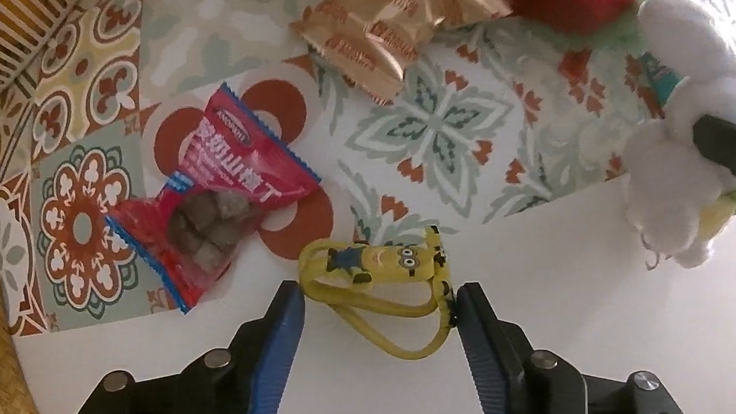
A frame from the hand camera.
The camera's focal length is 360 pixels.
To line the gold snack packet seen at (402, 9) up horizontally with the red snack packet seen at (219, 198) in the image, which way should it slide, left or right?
left
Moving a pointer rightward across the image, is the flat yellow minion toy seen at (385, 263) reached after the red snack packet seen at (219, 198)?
yes
